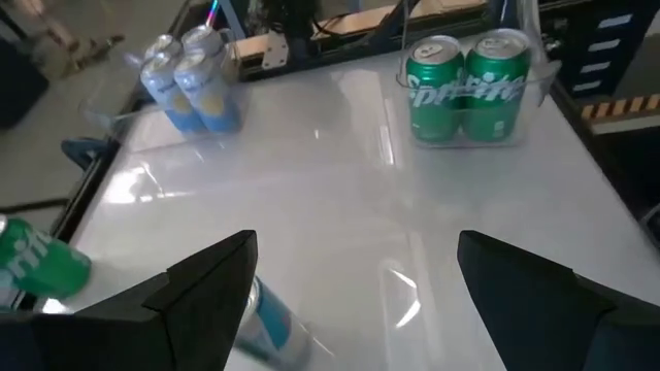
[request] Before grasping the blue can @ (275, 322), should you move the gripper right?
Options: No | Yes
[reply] No
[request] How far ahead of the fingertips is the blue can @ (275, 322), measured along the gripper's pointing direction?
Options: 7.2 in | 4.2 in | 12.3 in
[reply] 4.2 in
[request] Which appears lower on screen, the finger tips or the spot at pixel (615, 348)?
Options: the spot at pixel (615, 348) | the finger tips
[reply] the spot at pixel (615, 348)
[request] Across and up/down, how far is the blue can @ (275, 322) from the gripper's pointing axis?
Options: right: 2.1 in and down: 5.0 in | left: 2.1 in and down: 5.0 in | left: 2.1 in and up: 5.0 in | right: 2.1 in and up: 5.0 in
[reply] left: 2.1 in and down: 5.0 in
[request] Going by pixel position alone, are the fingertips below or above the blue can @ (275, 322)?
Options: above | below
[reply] above
